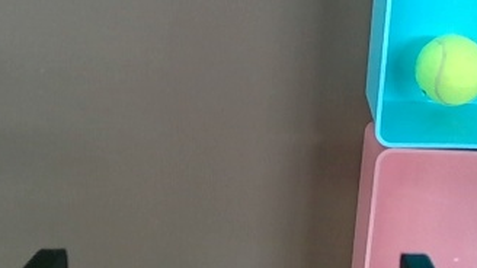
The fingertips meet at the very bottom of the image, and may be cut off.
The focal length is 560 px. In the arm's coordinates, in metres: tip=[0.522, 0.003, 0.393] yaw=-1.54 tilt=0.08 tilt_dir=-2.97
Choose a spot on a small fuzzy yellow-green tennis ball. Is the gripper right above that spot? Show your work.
Small fuzzy yellow-green tennis ball: pixel (451, 69)
Spot straight below the gripper: (255, 41)
Gap right in the picture: about 0.175 m
Gap up in the picture: about -0.017 m
Picture right, in the arm's axes = (cos(yaw), sin(yaw)) = (cos(-1.54), sin(-1.54)) = (0.031, -1.000)
Picture up, in the arm's axes = (-sin(yaw), cos(yaw)) = (1.000, 0.031)
Move = gap right * picture right + gap up * picture up = 0.175 * (0.031, -1.000) + (-0.017) * (1.000, 0.031) = (-0.012, -0.176) m
Target = tip + move = (0.522, 0.003) + (-0.012, -0.176) = (0.510, -0.173) m
Distance to move = sqrt((-0.012)^2 + (-0.176)^2) = 0.176 m
Lined up (within 0.02 m)? 0.176 >= 0.02, so no
